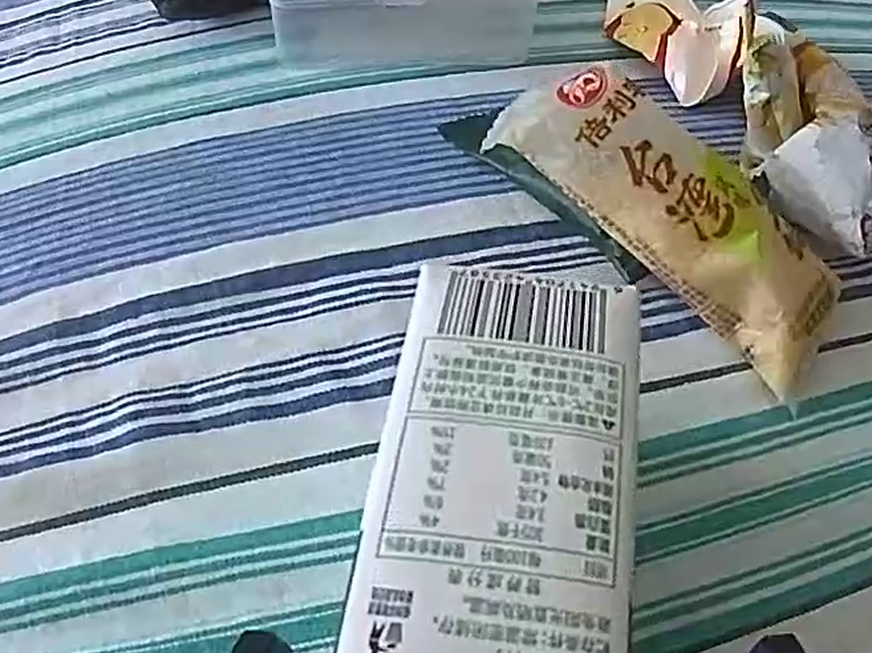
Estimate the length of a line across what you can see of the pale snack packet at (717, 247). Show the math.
Physical size ≈ 8.7 cm
Endpoints: (532, 88), (818, 335)
Size in the image = sqrt((818 - 532)^2 + (335 - 88)^2) = 378 px
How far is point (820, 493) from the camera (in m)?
0.173
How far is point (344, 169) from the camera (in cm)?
22.2
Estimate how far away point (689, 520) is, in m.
0.167
